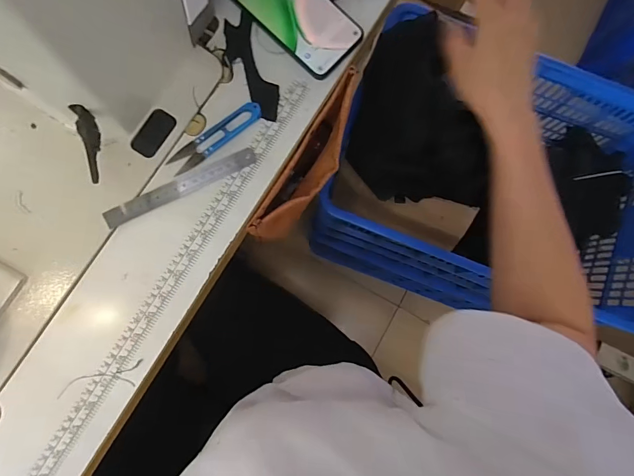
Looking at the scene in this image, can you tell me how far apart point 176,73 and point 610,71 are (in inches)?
54.17

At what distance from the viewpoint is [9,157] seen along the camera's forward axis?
38.1 centimetres

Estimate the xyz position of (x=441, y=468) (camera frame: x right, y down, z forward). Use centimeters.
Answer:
(6.3, 11.7, 19.0)

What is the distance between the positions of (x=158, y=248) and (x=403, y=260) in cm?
55.7

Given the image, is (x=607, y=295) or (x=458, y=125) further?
(x=607, y=295)

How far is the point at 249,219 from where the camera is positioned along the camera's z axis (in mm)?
409

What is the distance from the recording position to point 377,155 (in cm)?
57.0

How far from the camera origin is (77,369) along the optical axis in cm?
37.3

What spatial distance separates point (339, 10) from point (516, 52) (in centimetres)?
19.9

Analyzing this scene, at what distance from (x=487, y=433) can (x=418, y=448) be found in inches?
1.47

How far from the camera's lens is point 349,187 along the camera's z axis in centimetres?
69.4

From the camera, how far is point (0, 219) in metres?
0.373

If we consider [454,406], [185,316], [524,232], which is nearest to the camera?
[454,406]

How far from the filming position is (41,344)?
376mm

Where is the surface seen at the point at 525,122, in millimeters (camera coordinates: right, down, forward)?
(194, -108, 348)

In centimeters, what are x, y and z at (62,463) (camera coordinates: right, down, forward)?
(-24.5, 21.6, 36.0)

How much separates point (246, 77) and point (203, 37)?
0.064 metres

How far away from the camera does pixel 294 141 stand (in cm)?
41.9

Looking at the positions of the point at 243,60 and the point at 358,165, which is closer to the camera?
the point at 243,60

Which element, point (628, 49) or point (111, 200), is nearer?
point (111, 200)

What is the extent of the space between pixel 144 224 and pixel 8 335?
0.545ft

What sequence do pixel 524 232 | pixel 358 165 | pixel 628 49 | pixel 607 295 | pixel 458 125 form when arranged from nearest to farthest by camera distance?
1. pixel 524 232
2. pixel 458 125
3. pixel 358 165
4. pixel 607 295
5. pixel 628 49

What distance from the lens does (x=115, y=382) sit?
37.4 cm
